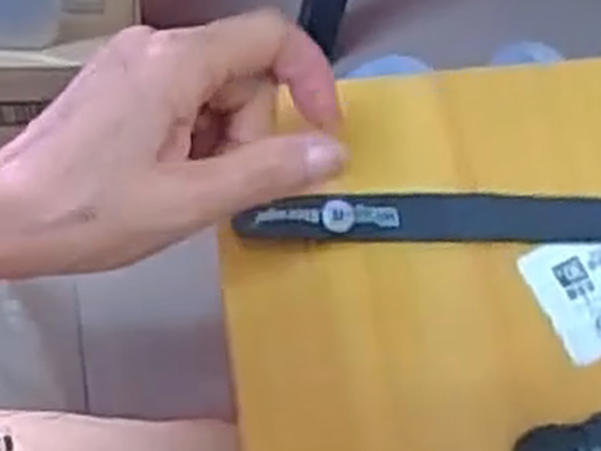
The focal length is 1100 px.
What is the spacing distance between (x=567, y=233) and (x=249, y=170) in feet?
0.59

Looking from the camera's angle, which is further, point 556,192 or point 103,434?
point 103,434

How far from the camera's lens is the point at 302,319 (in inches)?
16.94

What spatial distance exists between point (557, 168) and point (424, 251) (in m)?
0.07

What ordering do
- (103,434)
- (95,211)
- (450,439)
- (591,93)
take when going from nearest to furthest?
1. (95,211)
2. (450,439)
3. (591,93)
4. (103,434)

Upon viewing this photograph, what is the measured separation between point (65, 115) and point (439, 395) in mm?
184

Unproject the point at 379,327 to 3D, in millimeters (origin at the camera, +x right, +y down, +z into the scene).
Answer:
(30, 40, 432)

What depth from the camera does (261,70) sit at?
357mm

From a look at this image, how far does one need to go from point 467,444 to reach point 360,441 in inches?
1.60

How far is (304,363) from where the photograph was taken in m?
0.43

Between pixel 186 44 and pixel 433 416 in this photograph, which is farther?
pixel 433 416

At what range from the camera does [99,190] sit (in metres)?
0.32

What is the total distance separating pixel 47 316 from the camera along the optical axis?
34.94 inches

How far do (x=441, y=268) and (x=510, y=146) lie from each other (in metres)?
0.06

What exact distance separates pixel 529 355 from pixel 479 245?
0.159 ft

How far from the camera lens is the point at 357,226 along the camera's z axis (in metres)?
0.44

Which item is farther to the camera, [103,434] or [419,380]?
[103,434]

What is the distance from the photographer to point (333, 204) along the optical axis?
0.44 m

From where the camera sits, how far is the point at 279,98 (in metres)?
0.36

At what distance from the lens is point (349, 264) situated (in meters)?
0.44

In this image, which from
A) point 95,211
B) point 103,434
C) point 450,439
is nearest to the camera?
point 95,211

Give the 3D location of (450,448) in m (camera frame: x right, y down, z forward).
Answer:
(0.057, 0.085, 0.425)

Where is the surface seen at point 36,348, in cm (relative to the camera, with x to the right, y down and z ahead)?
(-21.7, 10.1, 88.9)
